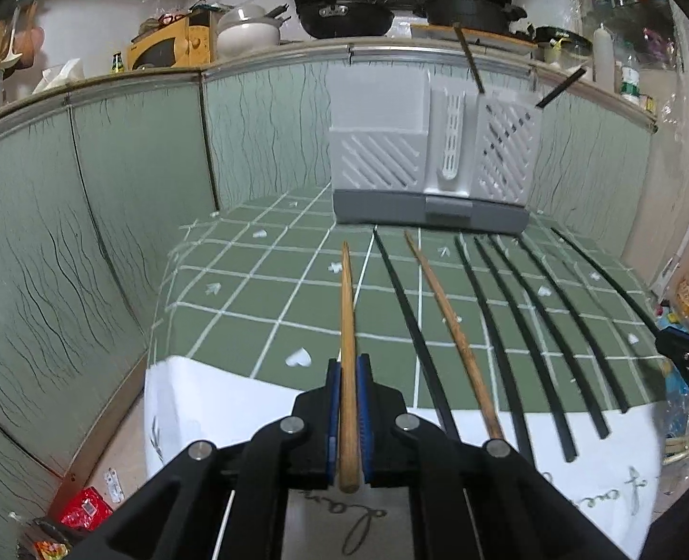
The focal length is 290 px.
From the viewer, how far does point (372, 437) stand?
0.07m

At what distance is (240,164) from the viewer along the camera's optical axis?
2.583ft

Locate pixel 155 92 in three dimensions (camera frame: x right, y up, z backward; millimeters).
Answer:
(-476, 488, -512)

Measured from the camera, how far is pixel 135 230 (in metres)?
0.57

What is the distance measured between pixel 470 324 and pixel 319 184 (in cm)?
35.8

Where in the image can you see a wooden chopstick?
(347, 325)

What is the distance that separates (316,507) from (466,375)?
0.374 feet

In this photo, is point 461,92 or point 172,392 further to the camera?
point 461,92

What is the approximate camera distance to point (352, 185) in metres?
0.31

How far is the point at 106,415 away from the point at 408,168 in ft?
2.60

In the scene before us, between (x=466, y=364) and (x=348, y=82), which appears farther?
(x=348, y=82)

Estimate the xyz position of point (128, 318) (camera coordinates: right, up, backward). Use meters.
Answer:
(-0.530, -0.086, -0.570)

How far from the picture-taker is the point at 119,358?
0.54 m

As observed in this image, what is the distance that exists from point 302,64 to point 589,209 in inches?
33.56

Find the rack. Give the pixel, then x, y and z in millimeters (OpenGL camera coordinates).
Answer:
(429, 172), at (93, 119, -299)

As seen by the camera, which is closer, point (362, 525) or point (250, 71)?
point (362, 525)

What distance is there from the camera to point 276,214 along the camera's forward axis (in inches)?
14.18

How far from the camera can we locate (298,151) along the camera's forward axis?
2.401 ft

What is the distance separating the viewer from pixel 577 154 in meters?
0.52
